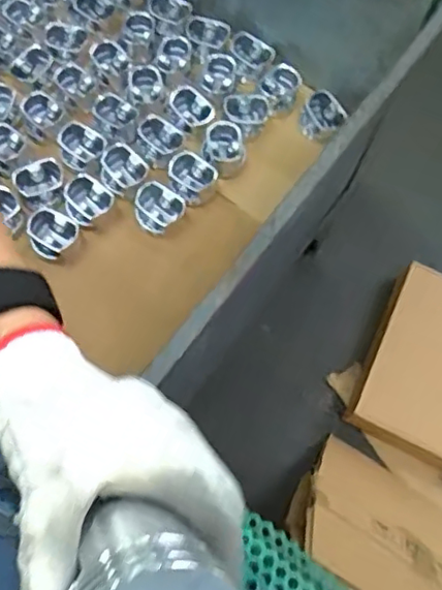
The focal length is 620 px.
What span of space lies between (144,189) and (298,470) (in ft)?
2.021

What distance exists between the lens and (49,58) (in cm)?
103.9

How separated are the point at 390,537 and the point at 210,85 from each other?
0.762 m

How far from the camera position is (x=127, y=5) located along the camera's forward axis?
1069 millimetres

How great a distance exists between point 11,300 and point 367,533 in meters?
0.784

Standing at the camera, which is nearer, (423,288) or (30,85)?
(30,85)

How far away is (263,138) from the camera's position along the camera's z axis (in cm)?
104.4

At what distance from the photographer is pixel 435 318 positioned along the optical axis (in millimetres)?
1256

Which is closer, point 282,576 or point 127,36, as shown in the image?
point 282,576

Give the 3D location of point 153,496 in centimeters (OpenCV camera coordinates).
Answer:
(-2.9, 8.4, 26.0)

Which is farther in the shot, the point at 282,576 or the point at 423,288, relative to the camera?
the point at 423,288

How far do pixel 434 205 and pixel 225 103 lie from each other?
980 mm

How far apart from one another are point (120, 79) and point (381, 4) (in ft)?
1.387

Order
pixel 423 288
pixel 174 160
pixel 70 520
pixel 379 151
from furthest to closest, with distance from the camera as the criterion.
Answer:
1. pixel 379 151
2. pixel 423 288
3. pixel 174 160
4. pixel 70 520

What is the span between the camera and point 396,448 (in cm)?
119.9

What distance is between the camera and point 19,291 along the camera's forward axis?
0.996ft

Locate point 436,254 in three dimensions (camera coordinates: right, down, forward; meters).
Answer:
(0.621, -0.117, 1.833)

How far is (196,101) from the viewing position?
3.289 feet

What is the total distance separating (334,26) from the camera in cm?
92.1

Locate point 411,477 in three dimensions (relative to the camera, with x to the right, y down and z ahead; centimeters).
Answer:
(35.6, 34.3, 118.7)

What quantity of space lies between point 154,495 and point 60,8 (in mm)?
1042

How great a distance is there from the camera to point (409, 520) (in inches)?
42.19

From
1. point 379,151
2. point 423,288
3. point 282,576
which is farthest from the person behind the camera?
point 379,151
